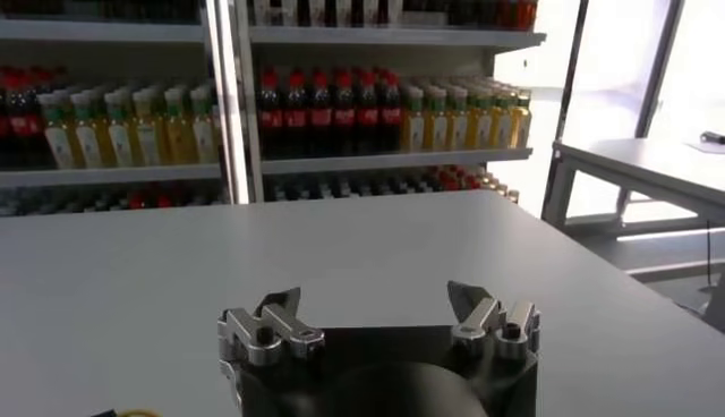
**Does the camera see the spot at [151, 192] at a greater distance than the spot at [616, 212]?**
no

**What distance is there between the spot at [603, 246] and the spot at [78, 163], in cm?**
248.8 cm

**Estimate how far from the lens the spot at [78, 163] is. (Unit: cm)**
100.9 cm

**Find the difference in distance from the camera, the spot at [603, 246] versus the spot at [307, 254]. (Unit: cm)**
173.8 cm

**In this picture, how far from the camera is the spot at [627, 239], in cm?**
226.6 cm

**Check: the spot at [606, 158] nearer than 50 cm to camera?**
no

